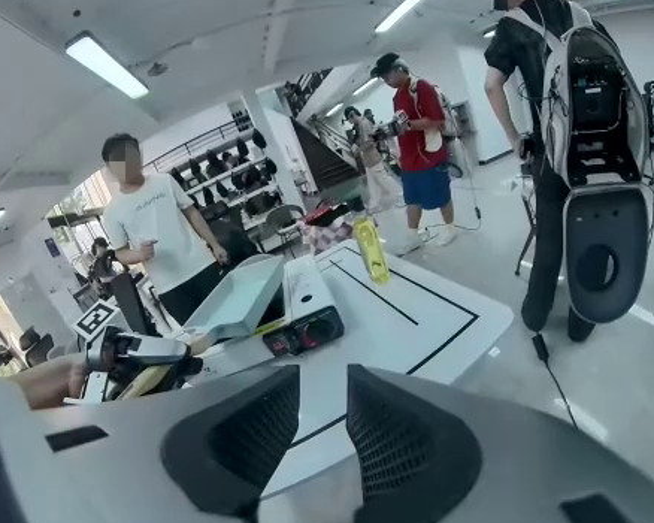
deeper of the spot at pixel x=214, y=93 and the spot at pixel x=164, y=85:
The spot at pixel x=214, y=93.
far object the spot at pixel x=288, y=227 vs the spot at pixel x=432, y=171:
The spot at pixel x=288, y=227.
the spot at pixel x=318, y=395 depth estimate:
0.32 meters.
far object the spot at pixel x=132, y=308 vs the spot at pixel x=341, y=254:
The spot at pixel x=132, y=308.
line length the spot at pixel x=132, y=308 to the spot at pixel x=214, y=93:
3.52 meters.
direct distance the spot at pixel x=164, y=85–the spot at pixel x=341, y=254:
3.51 meters.
